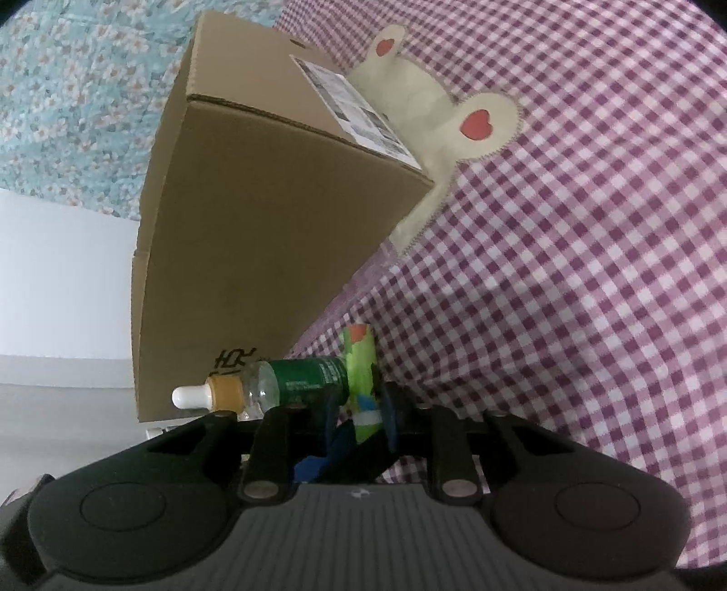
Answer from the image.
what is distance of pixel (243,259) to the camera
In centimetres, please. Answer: Somewhere near 13.4 centimetres.
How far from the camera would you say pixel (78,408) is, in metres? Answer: Pixel (78,408) sits about 0.822 metres away.
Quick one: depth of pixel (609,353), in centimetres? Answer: The depth is 8.3 centimetres.
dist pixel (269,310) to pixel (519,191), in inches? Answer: That's roughly 5.2 inches.
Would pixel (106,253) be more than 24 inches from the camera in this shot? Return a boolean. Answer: true
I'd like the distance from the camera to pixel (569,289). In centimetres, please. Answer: 9.5 centimetres or so.
